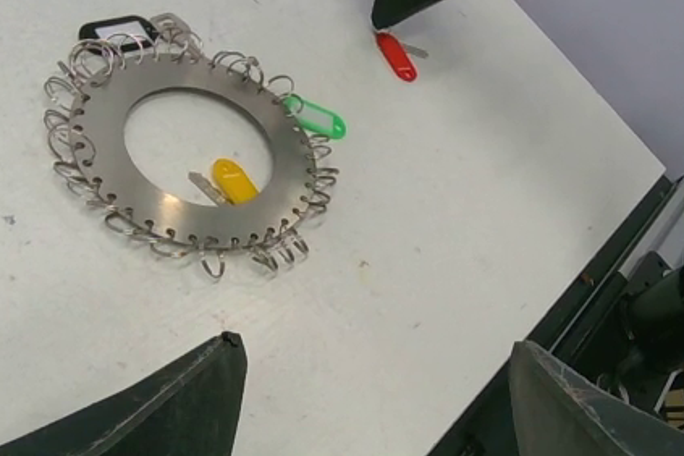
> Horizontally speaking, is the yellow key at (230,178) right of the tool tip?
No
> I need to know whether the green tag at (312,117) is less than 70 centimeters from the hand's fingertips.
Yes
> gripper pushed 40 centimeters where it points... still short of the yellow key at (230,178)?
No
